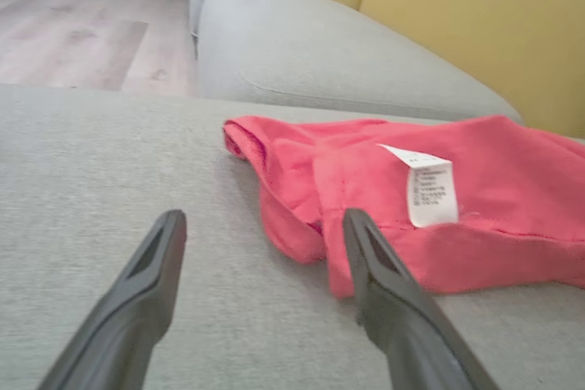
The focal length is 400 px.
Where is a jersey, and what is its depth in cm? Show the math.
Pixel: (516, 213)
Edges: (497, 287), (515, 123)
Apparent span = sqrt((515 - 497)**2 + (287 - 123)**2) = 165 px
Physical span ~ 9.3 cm
Depth = focal length * physical span / apparent span = 400 * 9.3 / 165 = 22.5 cm
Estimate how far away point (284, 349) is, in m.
0.175
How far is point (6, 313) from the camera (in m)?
0.166
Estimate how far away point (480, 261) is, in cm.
21.0
